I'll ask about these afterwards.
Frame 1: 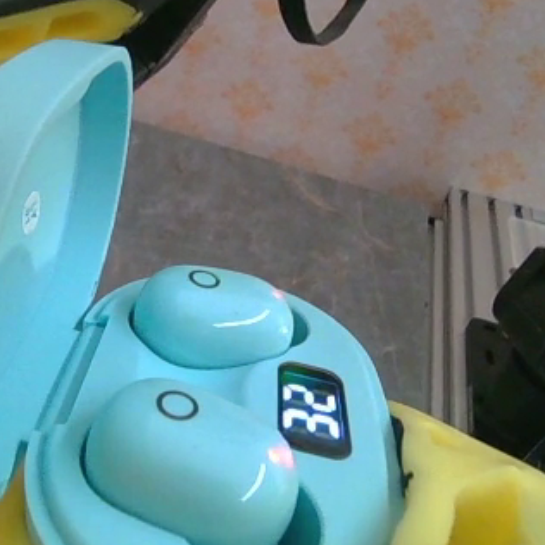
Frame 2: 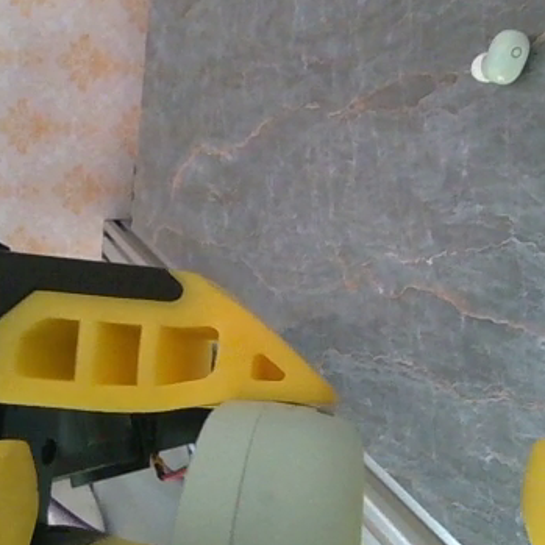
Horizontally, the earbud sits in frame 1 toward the left.
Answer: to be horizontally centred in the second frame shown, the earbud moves left.
